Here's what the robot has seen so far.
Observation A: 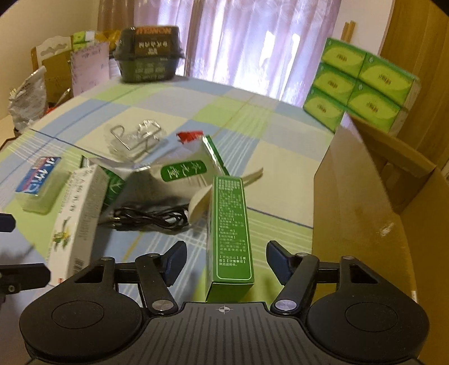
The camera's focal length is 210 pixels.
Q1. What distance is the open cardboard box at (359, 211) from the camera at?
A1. 5.5 inches.

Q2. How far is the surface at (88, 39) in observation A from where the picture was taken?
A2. About 33.3 inches from the camera.

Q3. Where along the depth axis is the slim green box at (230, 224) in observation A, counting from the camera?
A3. About 6.6 inches from the camera.

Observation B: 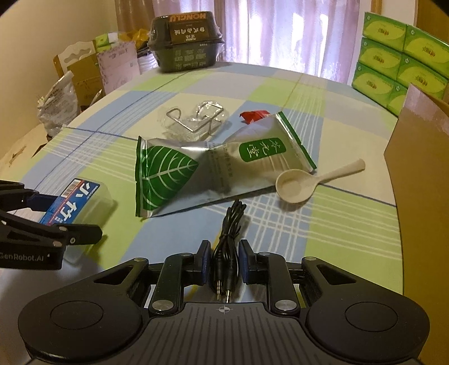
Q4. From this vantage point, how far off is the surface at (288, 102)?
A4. Approximately 14.0 inches.

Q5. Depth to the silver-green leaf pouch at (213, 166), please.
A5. Looks like 7.2 inches.

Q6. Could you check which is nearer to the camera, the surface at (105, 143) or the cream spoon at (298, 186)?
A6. The cream spoon at (298, 186) is nearer the lens.

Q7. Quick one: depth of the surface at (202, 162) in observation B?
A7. Around 7.1 inches.

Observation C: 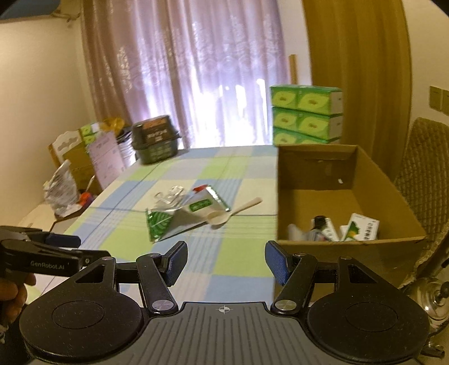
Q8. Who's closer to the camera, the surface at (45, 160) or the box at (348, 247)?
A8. The box at (348, 247) is in front.

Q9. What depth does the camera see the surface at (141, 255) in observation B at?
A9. Looks like 6.5 inches.

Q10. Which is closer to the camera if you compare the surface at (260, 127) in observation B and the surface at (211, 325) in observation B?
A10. The surface at (211, 325) in observation B is nearer the lens.

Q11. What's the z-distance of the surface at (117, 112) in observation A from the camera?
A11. Approximately 15.0 inches.

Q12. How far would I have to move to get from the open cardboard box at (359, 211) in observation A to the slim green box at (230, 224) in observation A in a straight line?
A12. It comes to 4.2 inches.

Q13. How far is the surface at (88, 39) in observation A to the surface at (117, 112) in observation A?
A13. Looks like 44.4 inches.

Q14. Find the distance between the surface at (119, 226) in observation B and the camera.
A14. Maybe 7.3 inches.

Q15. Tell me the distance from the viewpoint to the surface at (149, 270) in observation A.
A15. 3.2 inches.

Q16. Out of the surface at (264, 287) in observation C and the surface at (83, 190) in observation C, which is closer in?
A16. The surface at (264, 287) in observation C, by the look of it.

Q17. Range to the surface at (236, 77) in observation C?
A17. 56.3 inches.

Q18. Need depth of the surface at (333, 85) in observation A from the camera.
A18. 17.1 inches, roughly.

